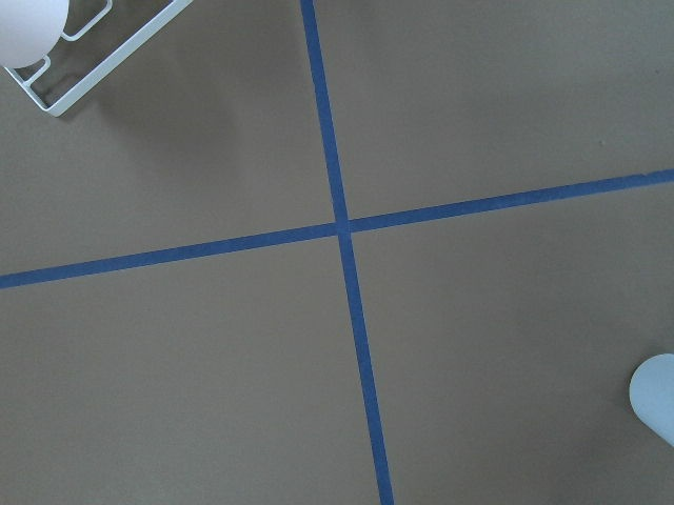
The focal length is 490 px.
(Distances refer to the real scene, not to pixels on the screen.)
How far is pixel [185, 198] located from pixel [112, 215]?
A straight line from pixel [185, 198] to pixel [112, 215] would be 0.058 meters long.

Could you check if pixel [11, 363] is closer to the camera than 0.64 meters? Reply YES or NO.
YES.

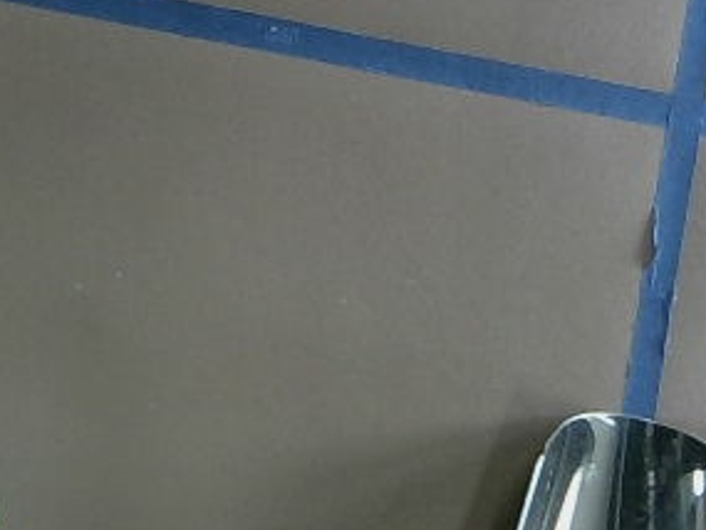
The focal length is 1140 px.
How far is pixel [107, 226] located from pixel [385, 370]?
A straight line from pixel [107, 226] to pixel [385, 370] would be 0.088 meters long.

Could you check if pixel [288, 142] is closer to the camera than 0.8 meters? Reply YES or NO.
YES.

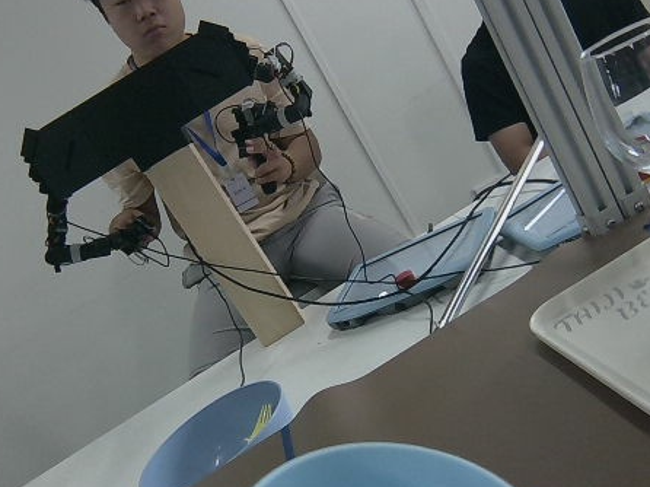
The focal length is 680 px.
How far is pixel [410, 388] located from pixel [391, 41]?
A straight line from pixel [410, 388] to pixel [391, 41] would be 2.074 meters long.

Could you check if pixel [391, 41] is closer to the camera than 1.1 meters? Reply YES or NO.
NO.

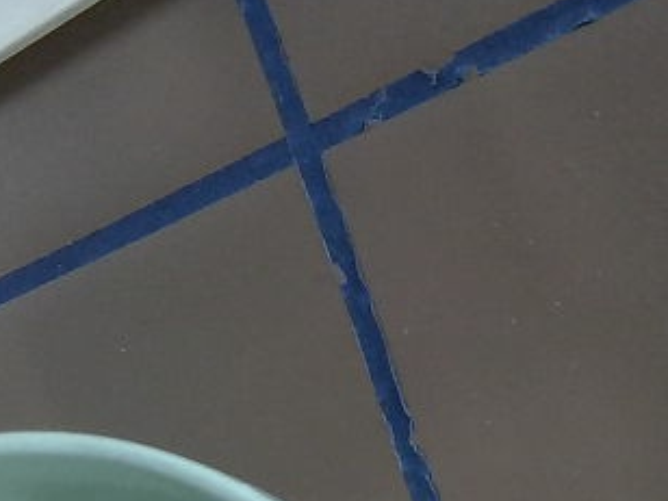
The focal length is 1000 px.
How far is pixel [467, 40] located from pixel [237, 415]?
A straight line from pixel [467, 40] to pixel [237, 415] would be 0.150 meters long.

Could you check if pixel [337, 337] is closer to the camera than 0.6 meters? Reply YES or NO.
YES.

